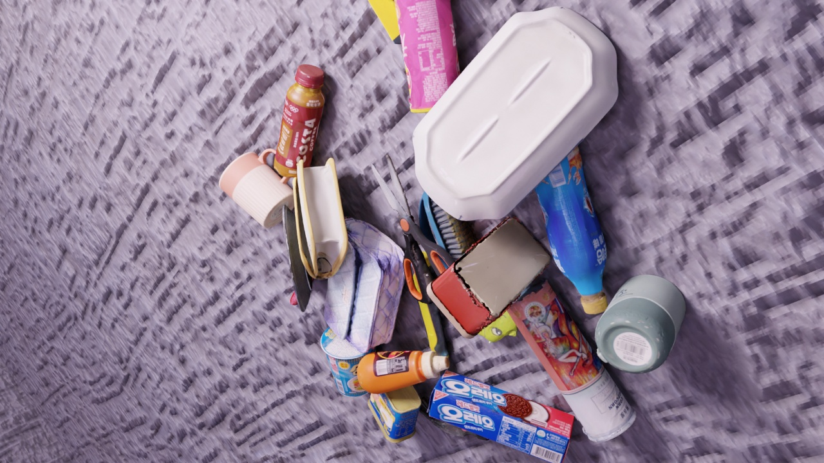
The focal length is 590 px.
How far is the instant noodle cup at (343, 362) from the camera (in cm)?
102.4
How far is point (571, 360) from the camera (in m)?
0.75
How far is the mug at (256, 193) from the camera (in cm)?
99.4
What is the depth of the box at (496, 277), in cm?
73.9
